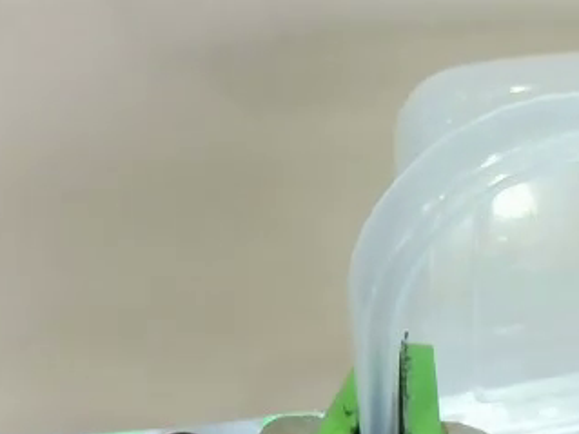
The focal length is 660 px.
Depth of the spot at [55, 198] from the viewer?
about 15.6 in
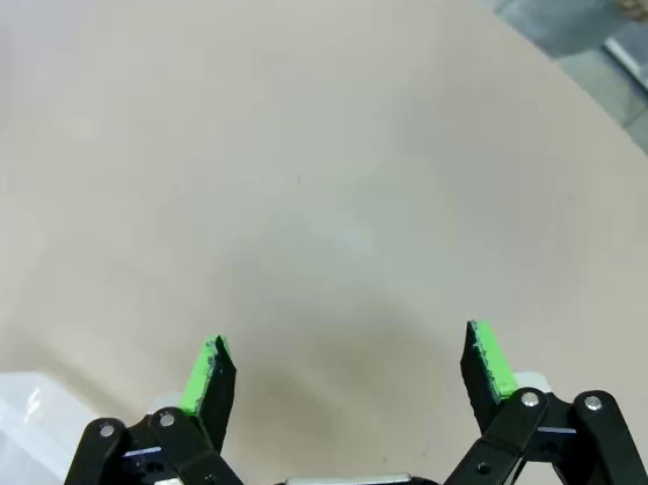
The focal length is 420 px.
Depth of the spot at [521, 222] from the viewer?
about 10.5 in
